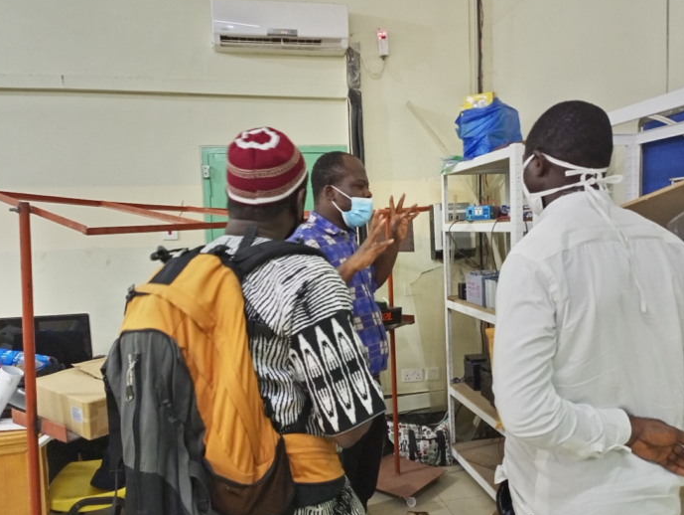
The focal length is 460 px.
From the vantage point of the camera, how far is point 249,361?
0.73 m

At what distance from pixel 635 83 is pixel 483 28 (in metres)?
1.45

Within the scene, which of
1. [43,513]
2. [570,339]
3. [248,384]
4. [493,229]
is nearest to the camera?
[248,384]

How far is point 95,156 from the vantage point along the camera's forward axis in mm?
2811

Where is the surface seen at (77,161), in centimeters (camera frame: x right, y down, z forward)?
(-157, -57, 279)

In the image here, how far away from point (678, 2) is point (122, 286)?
123 inches

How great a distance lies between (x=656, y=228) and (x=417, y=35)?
259cm

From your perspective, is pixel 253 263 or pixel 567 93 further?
pixel 567 93

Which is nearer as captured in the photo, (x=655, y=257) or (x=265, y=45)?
(x=655, y=257)

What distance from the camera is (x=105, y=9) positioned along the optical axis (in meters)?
2.77

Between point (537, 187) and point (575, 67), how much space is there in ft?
5.82

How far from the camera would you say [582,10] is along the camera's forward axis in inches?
90.9

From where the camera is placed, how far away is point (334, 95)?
3039 mm

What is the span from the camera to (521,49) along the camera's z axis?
2.85 metres

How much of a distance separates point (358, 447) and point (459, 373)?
1.85 metres

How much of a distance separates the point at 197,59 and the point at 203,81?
0.14m

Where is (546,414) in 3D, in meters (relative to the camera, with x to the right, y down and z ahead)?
(0.38, 0.29, 0.85)

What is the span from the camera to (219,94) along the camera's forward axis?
293 centimetres

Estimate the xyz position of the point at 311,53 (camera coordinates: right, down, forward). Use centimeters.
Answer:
(-20, -131, 298)

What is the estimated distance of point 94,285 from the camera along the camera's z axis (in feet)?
9.36

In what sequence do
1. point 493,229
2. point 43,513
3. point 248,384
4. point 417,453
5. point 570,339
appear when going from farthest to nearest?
point 417,453
point 493,229
point 43,513
point 570,339
point 248,384

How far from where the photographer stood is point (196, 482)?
725mm

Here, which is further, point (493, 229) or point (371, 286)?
point (493, 229)
